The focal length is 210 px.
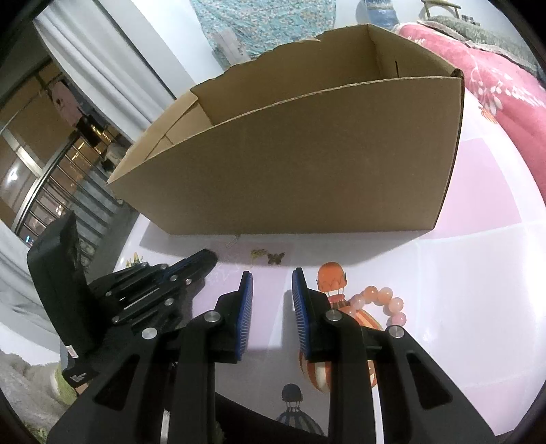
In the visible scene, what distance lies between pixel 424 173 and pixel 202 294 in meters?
0.20

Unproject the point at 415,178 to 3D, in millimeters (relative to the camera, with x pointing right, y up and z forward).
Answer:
(75, 25, 88)

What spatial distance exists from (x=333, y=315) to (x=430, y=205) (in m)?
0.09

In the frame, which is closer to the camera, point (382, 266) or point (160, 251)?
point (382, 266)

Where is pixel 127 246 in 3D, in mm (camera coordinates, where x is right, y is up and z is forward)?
(-255, -36, 311)

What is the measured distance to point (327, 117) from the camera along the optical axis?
7.5 centimetres

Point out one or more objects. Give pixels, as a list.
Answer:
- pink bead bracelet [382,301]
- pink bedspread [494,92]

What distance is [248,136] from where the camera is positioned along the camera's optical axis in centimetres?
9.3

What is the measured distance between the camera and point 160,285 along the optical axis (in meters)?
0.15

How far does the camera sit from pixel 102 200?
1.83 m

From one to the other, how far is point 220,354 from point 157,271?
0.455 ft

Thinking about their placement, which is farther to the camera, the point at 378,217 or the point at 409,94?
the point at 378,217

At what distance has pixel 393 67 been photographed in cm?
11.7

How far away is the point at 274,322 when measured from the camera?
140 millimetres

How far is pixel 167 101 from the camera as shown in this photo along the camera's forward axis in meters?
1.39

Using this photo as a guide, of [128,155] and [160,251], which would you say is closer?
[128,155]

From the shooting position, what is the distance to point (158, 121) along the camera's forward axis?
0.24 metres

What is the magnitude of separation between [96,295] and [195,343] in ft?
0.46
